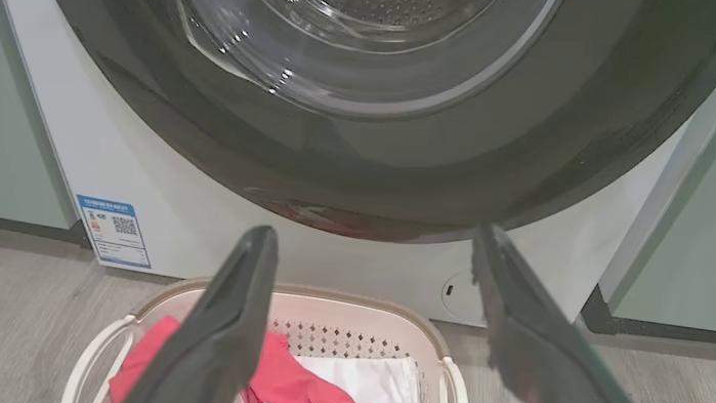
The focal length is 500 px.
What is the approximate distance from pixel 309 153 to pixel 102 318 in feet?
1.269

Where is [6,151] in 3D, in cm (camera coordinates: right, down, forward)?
(-38.0, -5.5, 56.5)

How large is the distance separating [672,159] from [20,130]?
2.157 feet

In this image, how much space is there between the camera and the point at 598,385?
0.218ft

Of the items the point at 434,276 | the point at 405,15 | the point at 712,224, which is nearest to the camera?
the point at 405,15

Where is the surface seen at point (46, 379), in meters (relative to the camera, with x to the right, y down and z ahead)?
(-0.345, 0.198, 0.586)

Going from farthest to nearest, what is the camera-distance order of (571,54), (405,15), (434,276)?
(434,276), (405,15), (571,54)

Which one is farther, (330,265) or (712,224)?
(330,265)

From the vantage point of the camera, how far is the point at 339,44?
437 millimetres

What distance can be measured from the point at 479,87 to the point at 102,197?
437 mm

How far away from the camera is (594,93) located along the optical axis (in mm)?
359

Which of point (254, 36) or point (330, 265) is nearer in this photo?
point (254, 36)

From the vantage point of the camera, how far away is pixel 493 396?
0.602 meters

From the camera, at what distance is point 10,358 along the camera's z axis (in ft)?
1.982

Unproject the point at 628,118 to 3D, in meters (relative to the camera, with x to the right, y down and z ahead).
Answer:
(0.200, -0.062, 0.359)

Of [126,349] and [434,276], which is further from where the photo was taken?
[434,276]

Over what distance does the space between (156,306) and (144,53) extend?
226mm

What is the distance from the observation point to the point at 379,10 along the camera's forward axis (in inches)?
16.36

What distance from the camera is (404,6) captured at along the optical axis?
408 millimetres

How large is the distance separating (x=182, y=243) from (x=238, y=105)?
242 mm

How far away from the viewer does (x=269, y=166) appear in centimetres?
46.5

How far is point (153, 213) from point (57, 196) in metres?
0.116

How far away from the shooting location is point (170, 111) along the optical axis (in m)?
0.449
